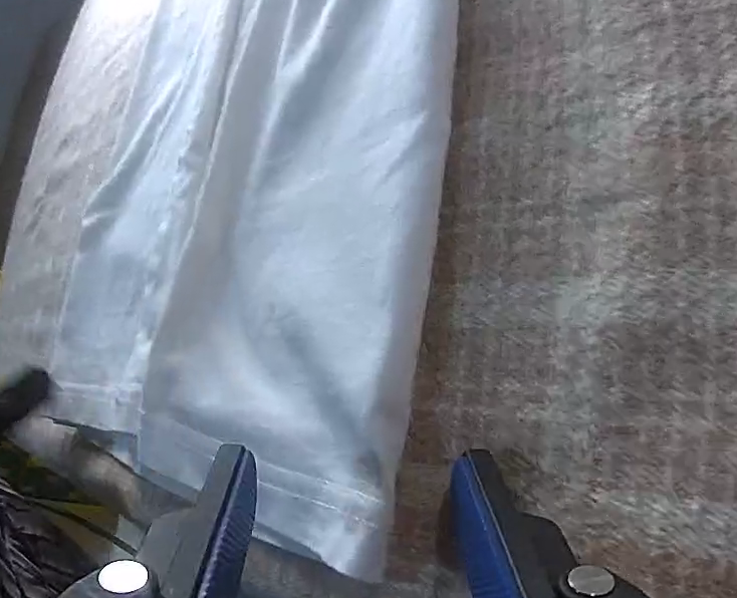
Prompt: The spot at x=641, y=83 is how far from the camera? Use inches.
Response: About 4.3 inches

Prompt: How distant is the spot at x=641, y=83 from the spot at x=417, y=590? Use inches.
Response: About 4.5 inches

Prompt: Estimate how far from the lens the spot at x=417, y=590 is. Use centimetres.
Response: About 12.3 centimetres

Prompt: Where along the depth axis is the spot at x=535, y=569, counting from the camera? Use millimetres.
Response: About 82 millimetres

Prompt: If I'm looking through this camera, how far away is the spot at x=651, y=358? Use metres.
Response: About 0.100 metres

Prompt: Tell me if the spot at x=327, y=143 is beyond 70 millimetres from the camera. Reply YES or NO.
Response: YES

